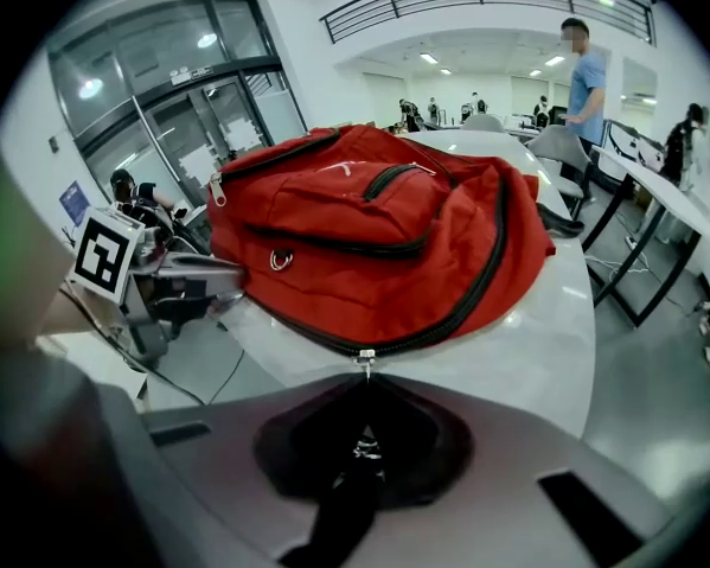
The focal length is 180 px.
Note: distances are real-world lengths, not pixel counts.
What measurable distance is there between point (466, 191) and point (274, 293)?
26.4 cm

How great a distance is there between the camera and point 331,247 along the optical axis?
0.563ft

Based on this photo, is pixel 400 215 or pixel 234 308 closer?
pixel 400 215

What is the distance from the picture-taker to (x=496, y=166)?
0.580ft

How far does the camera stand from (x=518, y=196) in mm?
136

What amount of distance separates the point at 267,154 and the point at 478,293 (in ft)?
0.88

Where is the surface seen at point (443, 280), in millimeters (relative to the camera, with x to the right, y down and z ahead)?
(63, -3, 118)

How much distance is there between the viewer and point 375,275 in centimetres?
15.2

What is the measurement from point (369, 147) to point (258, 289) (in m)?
0.25

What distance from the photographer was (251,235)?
8.39 inches

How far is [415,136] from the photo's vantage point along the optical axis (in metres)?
0.66

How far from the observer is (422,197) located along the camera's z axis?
16.0cm

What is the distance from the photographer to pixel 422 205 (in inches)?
6.11

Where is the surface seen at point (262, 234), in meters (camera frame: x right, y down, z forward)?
(-0.114, -0.061, 0.204)

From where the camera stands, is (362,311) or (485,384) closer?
(485,384)

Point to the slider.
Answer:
[365,361]

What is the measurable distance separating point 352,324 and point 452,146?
0.62 m
